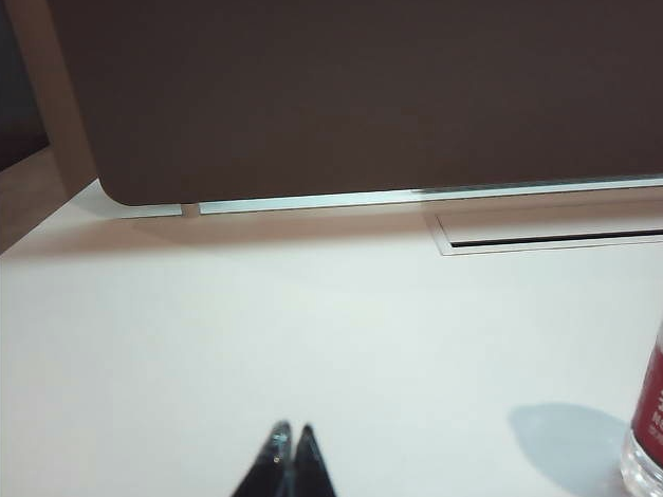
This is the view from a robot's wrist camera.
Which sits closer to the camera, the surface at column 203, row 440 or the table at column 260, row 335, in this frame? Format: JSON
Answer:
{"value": "surface at column 203, row 440"}
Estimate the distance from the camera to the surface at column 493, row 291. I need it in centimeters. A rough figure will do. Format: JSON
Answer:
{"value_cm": 44}
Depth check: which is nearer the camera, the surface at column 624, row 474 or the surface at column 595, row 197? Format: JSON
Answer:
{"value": "surface at column 624, row 474"}
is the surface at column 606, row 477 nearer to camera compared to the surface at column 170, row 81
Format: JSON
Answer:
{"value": true}
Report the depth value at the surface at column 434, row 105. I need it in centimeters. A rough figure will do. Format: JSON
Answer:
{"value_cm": 57}
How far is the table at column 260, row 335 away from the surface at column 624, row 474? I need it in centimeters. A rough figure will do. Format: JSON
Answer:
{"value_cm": 27}
